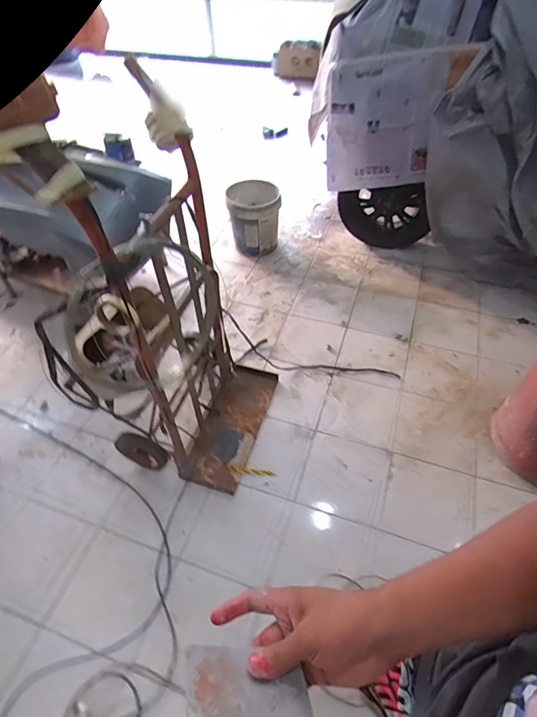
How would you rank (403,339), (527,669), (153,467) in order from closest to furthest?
(527,669), (153,467), (403,339)

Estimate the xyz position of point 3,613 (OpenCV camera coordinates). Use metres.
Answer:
(-0.831, 0.799, 1.280)

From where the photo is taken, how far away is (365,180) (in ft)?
7.132

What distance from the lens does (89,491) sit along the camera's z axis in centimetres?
149.7

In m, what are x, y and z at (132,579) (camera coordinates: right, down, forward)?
(-0.441, 0.716, 1.324)

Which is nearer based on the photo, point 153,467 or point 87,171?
point 153,467

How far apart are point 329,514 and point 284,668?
1.194 metres

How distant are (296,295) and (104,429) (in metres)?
1.205

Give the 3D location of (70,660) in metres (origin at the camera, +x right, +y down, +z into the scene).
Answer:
(-0.584, 0.888, 1.199)

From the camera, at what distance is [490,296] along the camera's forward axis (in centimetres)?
224.6

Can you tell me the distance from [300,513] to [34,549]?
0.930m

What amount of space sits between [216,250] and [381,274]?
3.606ft

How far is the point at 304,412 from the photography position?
5.742 feet

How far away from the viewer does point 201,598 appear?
4.230 ft

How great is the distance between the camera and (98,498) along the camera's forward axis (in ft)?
4.840

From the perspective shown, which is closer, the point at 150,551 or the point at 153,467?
the point at 150,551

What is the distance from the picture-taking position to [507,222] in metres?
2.014

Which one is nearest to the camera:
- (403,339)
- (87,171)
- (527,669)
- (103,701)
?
(527,669)

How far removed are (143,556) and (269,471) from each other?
1.722 ft

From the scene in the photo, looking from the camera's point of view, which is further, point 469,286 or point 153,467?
point 469,286

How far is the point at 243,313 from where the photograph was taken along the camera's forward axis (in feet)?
7.082

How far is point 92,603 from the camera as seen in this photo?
1285mm

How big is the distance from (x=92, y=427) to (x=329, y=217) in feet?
6.641
